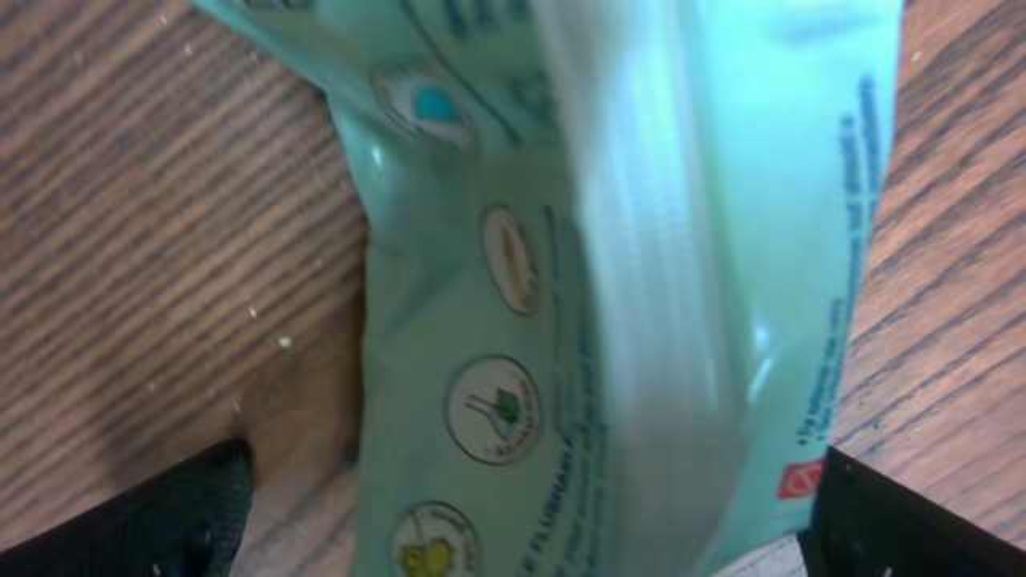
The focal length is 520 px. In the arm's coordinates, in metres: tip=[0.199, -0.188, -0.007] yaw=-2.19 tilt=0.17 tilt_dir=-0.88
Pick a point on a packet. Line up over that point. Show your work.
Packet: at (621, 231)
Spot straight below the gripper: (508, 459)
Error right in the picture ~ 0.007 m
Error up in the picture ~ 0.053 m
Picture right, in the arm's axes = (cos(yaw), sin(yaw)) = (cos(-2.19), sin(-2.19)) = (-0.580, -0.814)
Picture up, in the arm's axes = (-sin(yaw), cos(yaw)) = (0.814, -0.580)
Move = error right * picture right + error up * picture up = 0.007 * (-0.580, -0.814) + 0.053 * (0.814, -0.580) = (0.039, -0.036) m
Goal = tip + move = (0.199, -0.188) + (0.039, -0.036) = (0.238, -0.224) m
Distance to move = sqrt(0.039**2 + (-0.036)**2) = 0.053 m
Lined up to begin with (within 0.02 m)? 0.053 >= 0.02, so no
